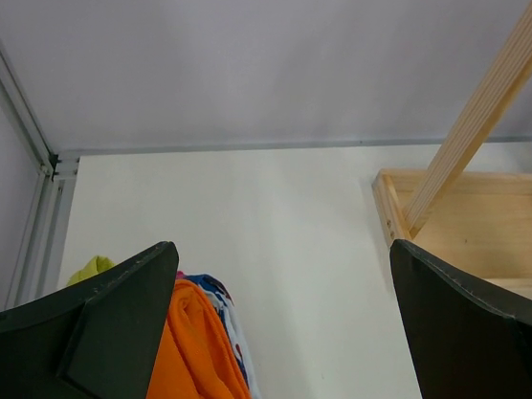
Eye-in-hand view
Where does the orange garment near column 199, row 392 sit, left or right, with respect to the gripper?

For the orange garment near column 199, row 392, it's left.

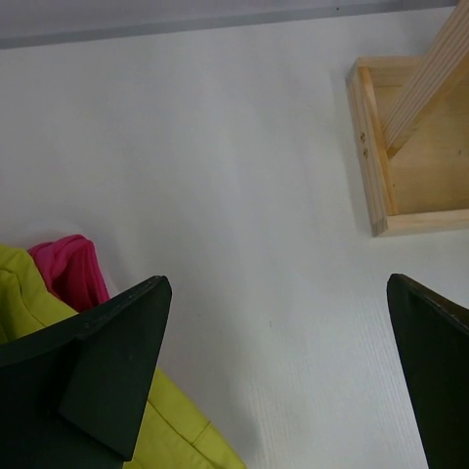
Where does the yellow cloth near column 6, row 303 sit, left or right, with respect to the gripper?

For the yellow cloth near column 6, row 303, it's left.

